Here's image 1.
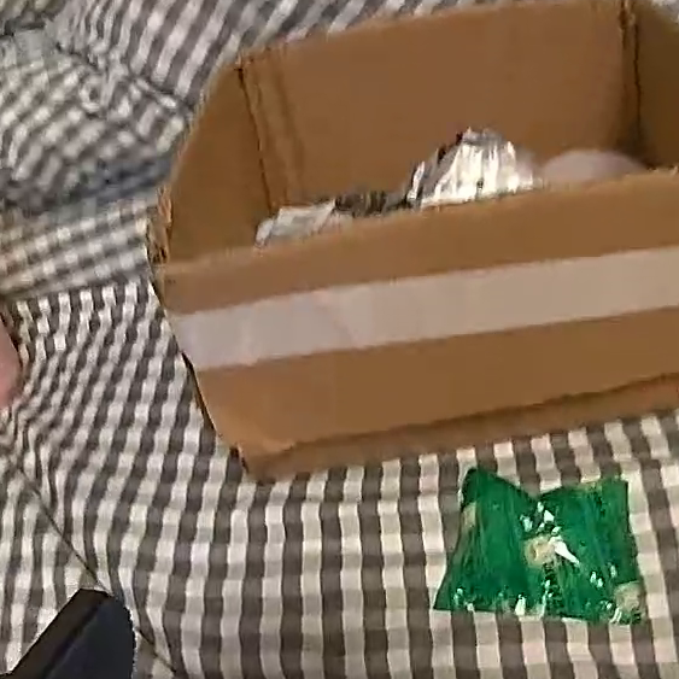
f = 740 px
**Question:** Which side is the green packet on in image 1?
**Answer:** right

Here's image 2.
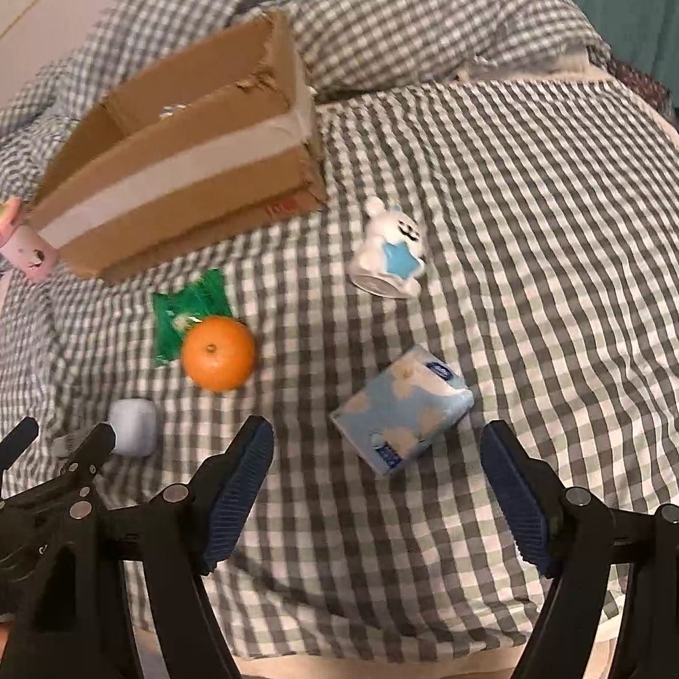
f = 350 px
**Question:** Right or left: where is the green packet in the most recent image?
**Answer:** left

